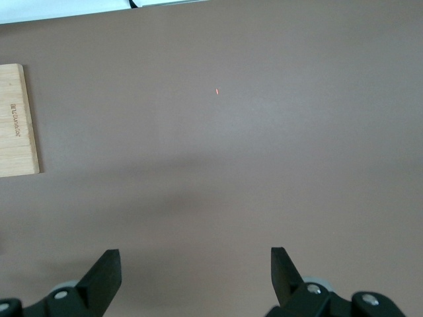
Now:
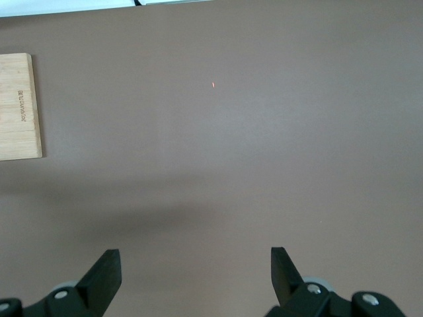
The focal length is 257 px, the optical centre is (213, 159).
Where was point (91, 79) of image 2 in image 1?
[87, 89]
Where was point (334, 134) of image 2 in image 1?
[347, 140]
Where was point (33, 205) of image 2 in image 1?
[33, 222]
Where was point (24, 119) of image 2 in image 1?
[18, 134]
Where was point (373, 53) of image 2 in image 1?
[390, 52]
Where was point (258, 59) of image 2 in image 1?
[264, 62]
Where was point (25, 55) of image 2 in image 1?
[16, 65]
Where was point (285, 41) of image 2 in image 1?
[293, 42]
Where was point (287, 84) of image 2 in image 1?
[296, 88]
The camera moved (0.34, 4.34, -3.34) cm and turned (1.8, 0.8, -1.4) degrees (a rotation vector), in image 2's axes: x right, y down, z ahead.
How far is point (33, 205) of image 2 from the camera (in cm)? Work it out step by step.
Same point in image 1: (33, 222)
Lens distortion: small
Corrected for the turn = (33, 222) rotated by (-1.8, -0.8, 1.4) degrees = (24, 227)
Shift in y = 227 - 205 = 22 px
Pixels from centre = 227 - 159 = 68 px
Depth = (focal length · move down - pixels from centre · move ahead) / shift = (257 · 4.34 - 68 · (-3.34)) / 22 = (1115.38 - (-227.12)) / 22 = 1342.5 / 22 = 61.0 cm
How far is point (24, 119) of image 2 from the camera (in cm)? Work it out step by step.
Same point in image 1: (18, 134)
Lens distortion: small
Corrected for the turn = (18, 134) rotated by (-1.8, -0.8, 1.4) degrees = (13, 137)
Shift in y = 137 - 119 = 18 px
Pixels from centre = 137 - 159 = -22 px
Depth = (focal length · move down - pixels from centre · move ahead) / shift = (257 · 4.34 - (-22) · (-3.34)) / 18 = (1115.38 - 73.48) / 18 = 1041.9 / 18 = 57.9 cm
